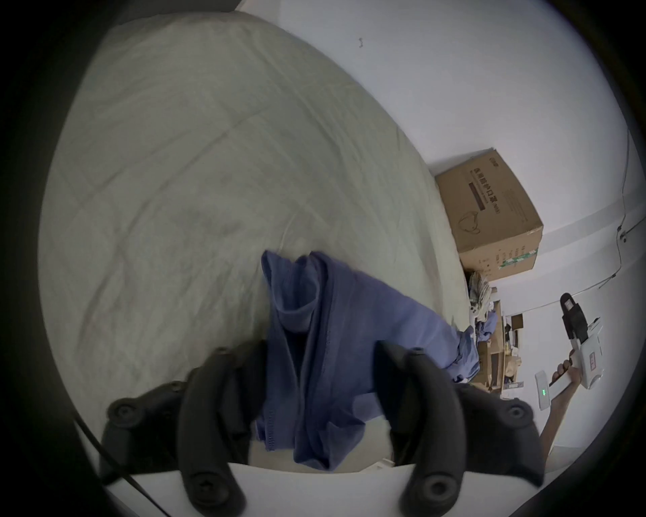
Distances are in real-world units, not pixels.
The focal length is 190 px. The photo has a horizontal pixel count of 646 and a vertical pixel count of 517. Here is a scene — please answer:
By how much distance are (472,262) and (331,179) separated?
987 millimetres

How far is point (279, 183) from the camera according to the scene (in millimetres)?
165

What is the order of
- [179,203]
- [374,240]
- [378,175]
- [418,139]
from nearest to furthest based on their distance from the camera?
[179,203] → [374,240] → [378,175] → [418,139]

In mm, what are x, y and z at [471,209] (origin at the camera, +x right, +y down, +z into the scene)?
(789, -266, 796)

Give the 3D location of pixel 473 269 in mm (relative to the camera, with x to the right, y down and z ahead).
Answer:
(854, 56, 869)

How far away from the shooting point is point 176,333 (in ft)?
0.27

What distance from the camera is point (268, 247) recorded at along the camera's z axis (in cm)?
14.0

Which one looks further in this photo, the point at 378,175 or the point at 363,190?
the point at 378,175

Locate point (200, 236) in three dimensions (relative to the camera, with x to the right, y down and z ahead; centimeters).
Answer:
(-8.0, -1.5, 10.7)

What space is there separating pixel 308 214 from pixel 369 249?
0.10 meters

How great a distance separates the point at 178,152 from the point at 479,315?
1.23 meters

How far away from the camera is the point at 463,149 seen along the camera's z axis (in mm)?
836

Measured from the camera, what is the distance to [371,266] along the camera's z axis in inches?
8.88

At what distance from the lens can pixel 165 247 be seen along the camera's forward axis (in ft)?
0.29

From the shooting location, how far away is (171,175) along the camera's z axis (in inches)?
3.90

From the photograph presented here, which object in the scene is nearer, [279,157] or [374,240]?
[279,157]

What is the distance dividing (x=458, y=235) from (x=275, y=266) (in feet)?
3.29

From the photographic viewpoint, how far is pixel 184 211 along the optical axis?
103 millimetres

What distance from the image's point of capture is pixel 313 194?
0.630 ft

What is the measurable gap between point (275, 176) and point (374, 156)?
0.28 meters

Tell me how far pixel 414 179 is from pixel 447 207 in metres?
0.56

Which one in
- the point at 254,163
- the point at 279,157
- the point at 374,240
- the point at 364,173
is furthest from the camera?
the point at 364,173

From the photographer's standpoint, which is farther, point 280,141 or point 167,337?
point 280,141
